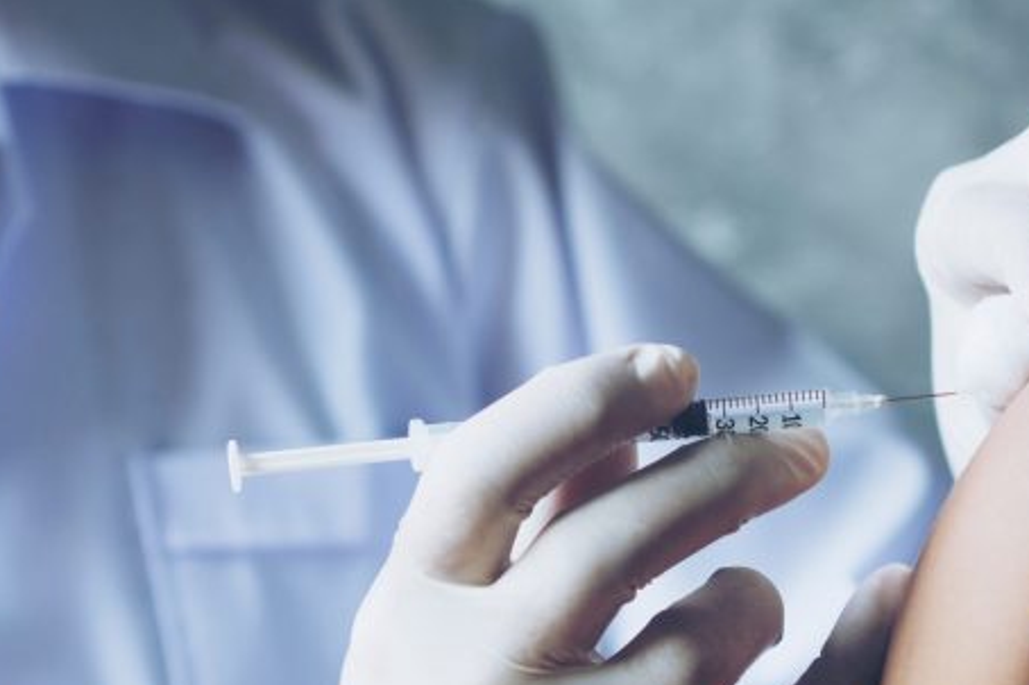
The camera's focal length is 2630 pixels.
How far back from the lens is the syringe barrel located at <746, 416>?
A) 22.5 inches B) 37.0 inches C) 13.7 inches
A
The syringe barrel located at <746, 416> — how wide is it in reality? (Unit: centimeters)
0.8 centimeters.
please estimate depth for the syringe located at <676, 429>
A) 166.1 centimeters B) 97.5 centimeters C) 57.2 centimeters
C
